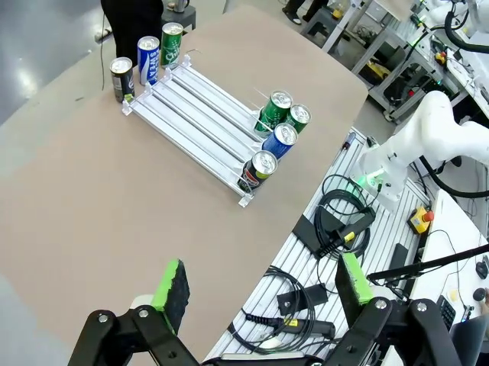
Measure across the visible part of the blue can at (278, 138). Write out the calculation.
Physical span ≈ 4.6 cm
Endpoints: (271, 133), (289, 147)
Span in the image = √((289 − 271)² + (147 − 133)²) = 23 px
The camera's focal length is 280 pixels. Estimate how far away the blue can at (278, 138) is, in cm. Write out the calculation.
Distance from the camera = focal length × physical span ÷ span in the image = 280 × 4.6 ÷ 23 = 56.0 cm
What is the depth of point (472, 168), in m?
2.488
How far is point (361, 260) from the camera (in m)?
0.822
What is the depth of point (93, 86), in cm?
161.9
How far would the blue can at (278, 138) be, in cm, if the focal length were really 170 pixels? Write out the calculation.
Distance from the camera = focal length × physical span ÷ span in the image = 170 × 4.6 ÷ 23 = 34.0 cm
